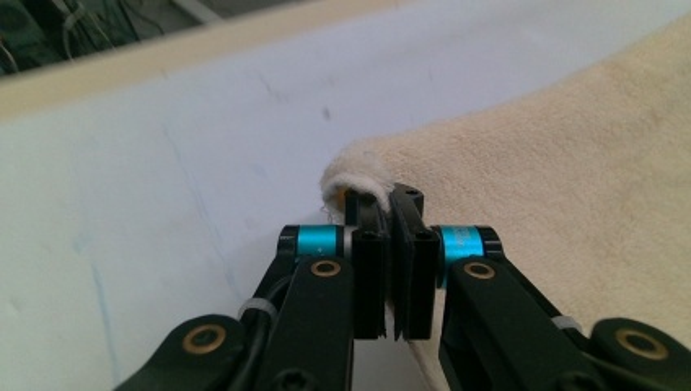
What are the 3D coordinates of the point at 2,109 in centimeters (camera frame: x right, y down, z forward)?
(-22.2, -5.5, 22.7)

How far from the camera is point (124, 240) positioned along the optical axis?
172mm

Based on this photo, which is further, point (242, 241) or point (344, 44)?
point (344, 44)

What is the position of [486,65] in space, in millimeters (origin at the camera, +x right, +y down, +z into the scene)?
(102, -94, 256)

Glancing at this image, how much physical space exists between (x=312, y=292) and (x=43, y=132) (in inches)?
9.37

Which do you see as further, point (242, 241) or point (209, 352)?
point (242, 241)

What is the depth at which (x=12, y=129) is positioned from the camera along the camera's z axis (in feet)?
0.704

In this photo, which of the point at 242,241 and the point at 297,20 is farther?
the point at 297,20

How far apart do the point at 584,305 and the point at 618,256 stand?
0.125 ft

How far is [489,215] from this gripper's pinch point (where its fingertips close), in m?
0.076

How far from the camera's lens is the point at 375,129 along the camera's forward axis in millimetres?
217

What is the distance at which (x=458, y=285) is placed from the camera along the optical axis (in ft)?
0.228

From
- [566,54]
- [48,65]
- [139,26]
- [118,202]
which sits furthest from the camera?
[139,26]

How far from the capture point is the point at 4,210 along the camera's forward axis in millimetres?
181

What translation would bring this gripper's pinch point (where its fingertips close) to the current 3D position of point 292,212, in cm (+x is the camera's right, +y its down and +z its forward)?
(-3.7, 0.1, 6.9)

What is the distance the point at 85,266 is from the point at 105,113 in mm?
109

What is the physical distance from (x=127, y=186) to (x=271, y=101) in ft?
0.322

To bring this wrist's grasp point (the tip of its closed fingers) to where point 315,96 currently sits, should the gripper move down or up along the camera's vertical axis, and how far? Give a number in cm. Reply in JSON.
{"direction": "up", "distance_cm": 7.3}

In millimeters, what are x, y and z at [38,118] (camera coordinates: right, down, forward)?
(-194, -49, 221)

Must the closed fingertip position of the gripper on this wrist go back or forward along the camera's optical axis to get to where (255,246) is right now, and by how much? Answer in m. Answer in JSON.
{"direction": "forward", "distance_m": 0.057}

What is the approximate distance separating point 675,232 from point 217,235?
227 mm

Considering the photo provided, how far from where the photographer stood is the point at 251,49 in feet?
0.870

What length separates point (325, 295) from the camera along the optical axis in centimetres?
6.5

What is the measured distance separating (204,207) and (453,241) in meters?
0.141

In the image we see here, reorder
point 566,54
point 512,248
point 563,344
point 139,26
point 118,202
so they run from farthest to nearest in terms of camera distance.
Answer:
point 139,26, point 566,54, point 118,202, point 512,248, point 563,344

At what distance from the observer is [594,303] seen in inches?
5.85

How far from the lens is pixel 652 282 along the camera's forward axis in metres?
0.160
